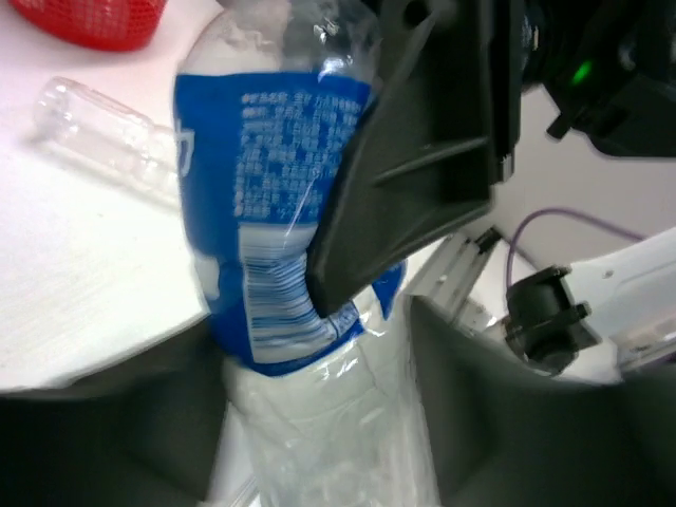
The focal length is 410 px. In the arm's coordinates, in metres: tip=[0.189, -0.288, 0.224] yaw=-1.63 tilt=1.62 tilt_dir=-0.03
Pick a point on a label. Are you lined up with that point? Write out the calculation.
Label: pixel (264, 136)
Going straight down, the gripper lands at: (324, 304)
Offset right in the picture ≈ -0.043 m
Offset up in the picture ≈ -0.003 m
Picture right, in the arm's axes = (cos(yaw), sin(yaw)) = (cos(-1.63), sin(-1.63)) = (-0.059, -0.998)
Picture up, in the arm's axes = (-sin(yaw), cos(yaw)) = (0.998, -0.059)
Move = offset right · picture right + offset up · picture up = -0.043 · (-0.059, -0.998) + (-0.003) · (0.998, -0.059) = (0.000, 0.043) m
New position = tip + move = (0.189, -0.288) + (0.000, 0.043) = (0.189, -0.245) m
Distance to move = √(0.000² + 0.043²) = 0.043 m
Lined up (within 0.02 m)? 0.043 ≥ 0.02, so no
